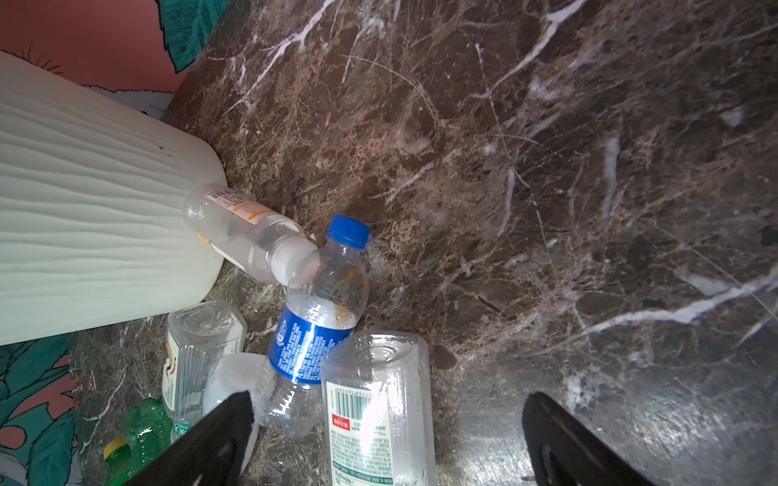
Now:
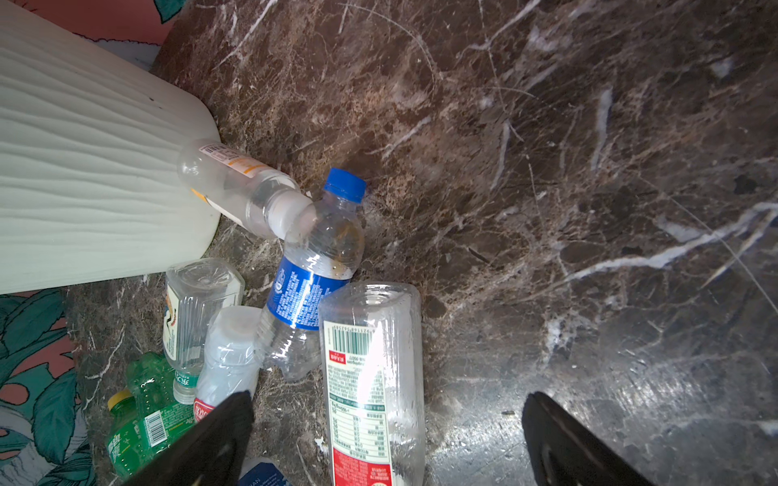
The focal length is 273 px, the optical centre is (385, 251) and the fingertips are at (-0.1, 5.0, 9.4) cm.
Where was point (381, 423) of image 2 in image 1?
out of view
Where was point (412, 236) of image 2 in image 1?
[418, 282]
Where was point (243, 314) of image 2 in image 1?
[244, 363]
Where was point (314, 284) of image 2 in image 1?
[316, 336]
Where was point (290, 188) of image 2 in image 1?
[294, 233]
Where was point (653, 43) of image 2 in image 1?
[658, 93]
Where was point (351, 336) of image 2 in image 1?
[355, 400]
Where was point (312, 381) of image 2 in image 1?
[315, 434]
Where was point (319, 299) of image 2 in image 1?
[322, 352]
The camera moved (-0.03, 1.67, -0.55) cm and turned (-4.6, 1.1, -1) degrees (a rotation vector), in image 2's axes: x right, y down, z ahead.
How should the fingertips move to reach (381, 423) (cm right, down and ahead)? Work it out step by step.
Same point in image 1: out of view, so can't triangulate
Depth by eye: about 15.7 cm
Right of the camera: about -0.2 cm
Down from the camera: about 9.2 cm
From the fingertips = (right, down, depth) - fingertips = (-0.2, 9.2, 15.7) - (-0.1, 5.0, 9.4) = (-0.1, 4.2, 6.3) cm
Would the fingertips close on that exact spot? no
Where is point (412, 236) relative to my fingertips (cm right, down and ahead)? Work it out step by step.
Same point in image 1: (418, 282)
Lens distortion: small, but non-square pixels can throw off triangulation
Depth by eye: about 21.5 cm
Right of the camera = (x - centre x) * depth / focal length = (412 - 385) * 21.5 / 273 = 2.1 cm
Down from the camera = (y - centre y) * depth / focal length = (236 - 251) * 21.5 / 273 = -1.2 cm
From the fingertips = (right, down, depth) - fingertips = (2.1, -1.2, 21.5) - (-0.1, 5.0, 9.4) = (2.2, -6.2, 12.1) cm
Would the fingertips close on that exact spot? no
